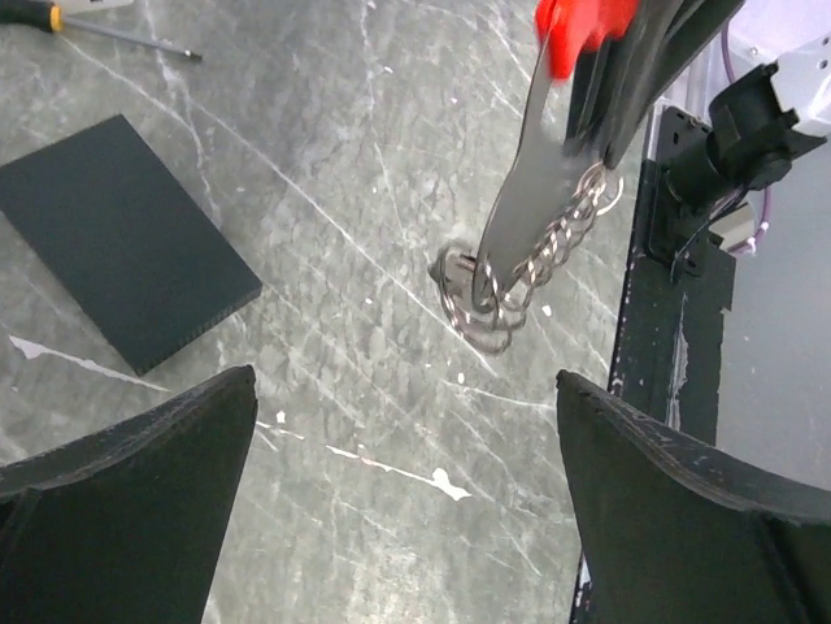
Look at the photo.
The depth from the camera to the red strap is 4.5 inches.
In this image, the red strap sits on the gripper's right.
